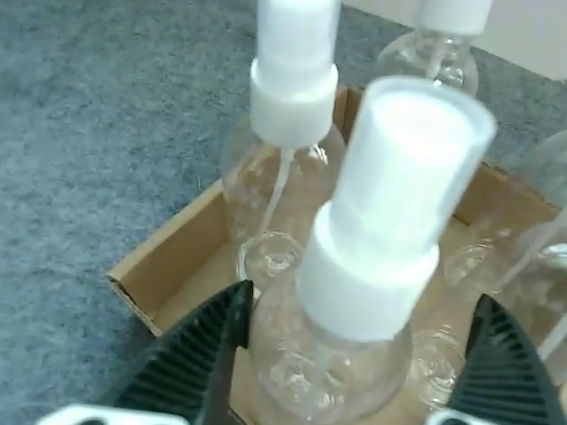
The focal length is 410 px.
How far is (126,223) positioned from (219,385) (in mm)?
138

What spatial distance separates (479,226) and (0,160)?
256mm

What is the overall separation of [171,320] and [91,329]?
0.111 feet

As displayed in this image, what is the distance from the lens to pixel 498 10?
10.82 inches

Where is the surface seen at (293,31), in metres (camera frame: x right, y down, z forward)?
(0.002, -0.038, 0.086)

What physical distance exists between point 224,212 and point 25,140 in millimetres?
131

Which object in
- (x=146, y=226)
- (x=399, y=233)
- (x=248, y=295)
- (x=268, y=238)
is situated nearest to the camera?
(x=399, y=233)

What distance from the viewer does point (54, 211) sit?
0.209m

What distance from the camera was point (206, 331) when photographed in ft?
0.313

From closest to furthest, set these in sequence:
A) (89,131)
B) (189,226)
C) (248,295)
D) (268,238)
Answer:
(248,295)
(268,238)
(189,226)
(89,131)

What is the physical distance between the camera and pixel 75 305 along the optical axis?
185 millimetres

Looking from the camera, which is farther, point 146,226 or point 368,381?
point 146,226

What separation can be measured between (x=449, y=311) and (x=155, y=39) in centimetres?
25.3

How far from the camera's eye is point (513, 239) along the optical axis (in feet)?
0.635

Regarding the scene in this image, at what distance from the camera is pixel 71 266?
19.5 cm

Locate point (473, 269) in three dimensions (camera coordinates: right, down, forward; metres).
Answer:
(0.095, 0.029, 0.203)

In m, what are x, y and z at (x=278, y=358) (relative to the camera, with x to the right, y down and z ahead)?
(-0.001, 0.034, 0.096)

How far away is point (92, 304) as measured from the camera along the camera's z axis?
18.6cm

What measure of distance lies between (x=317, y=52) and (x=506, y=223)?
0.152m

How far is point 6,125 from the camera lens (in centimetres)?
23.7

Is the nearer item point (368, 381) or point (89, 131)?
point (368, 381)

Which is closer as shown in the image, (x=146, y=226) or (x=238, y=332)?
(x=238, y=332)

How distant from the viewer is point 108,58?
0.272m
